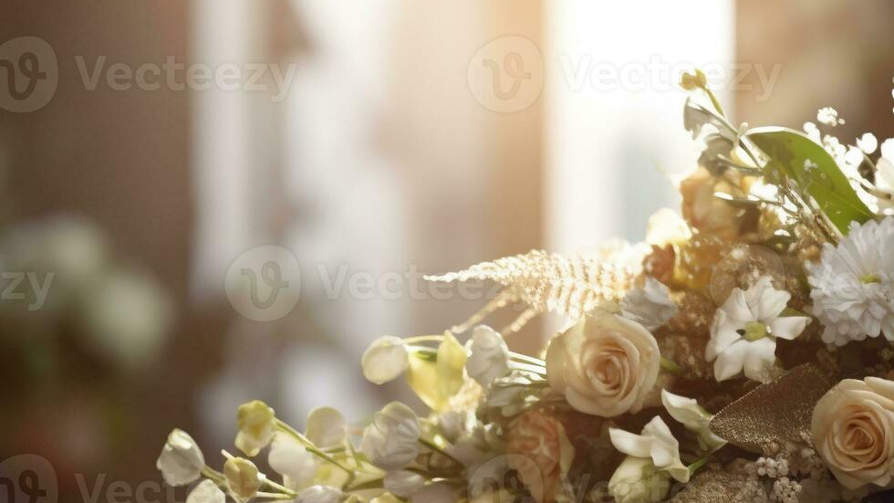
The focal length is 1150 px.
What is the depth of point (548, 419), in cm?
62.9
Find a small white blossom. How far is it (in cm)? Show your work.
Location: (751, 330)
Edges: (713, 375), (784, 290)
Size in the image = sqrt((784 - 713)^2 + (375 - 290)^2) = 111 px
True size ≈ 5.9 cm
Depth = focal length * true size / size in the image = 1150 * 5.9 / 111 = 61.1 cm
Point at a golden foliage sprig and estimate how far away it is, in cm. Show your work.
Location: (550, 282)
Edges: (426, 279), (636, 277)
Size in the image = sqrt((636 - 426)^2 + (279 - 277)^2) = 210 px
True size ≈ 12.5 cm
Depth = focal length * true size / size in the image = 1150 * 12.5 / 210 = 68.5 cm
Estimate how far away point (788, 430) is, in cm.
59.8
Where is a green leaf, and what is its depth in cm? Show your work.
Location: (813, 173)
Edges: (753, 130), (867, 221)
Size in the image = sqrt((867 - 753)^2 + (221 - 130)^2) = 146 px
True size ≈ 8.4 cm
Depth = focal length * true size / size in the image = 1150 * 8.4 / 146 = 66.2 cm
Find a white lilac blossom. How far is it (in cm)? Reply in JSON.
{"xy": [868, 282], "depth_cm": 60.2}
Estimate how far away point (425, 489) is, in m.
0.631
